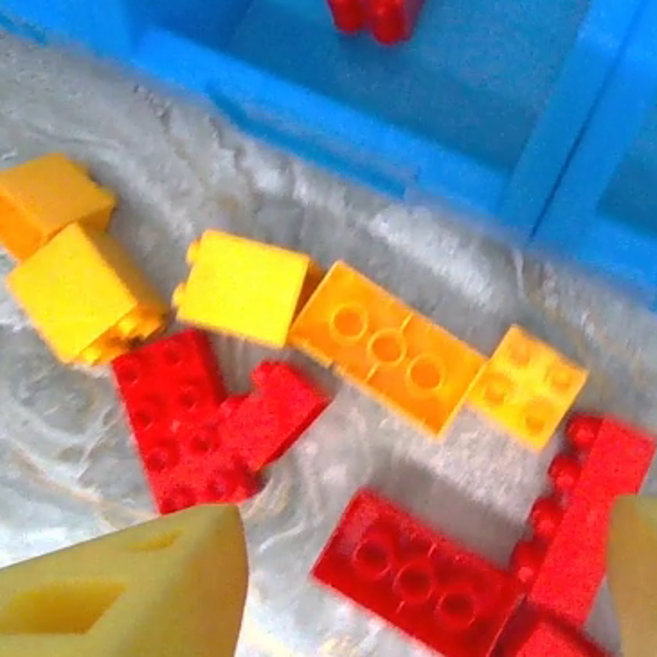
### Before I pick it up, is the long red lego at (436, 591) wider than 8 cm? Yes or no?
no

### Camera distance of the long red lego at (436, 591)? Round it.
23 cm

### Before I go further, how long is the long red lego at (436, 591)? Round it.
6 cm

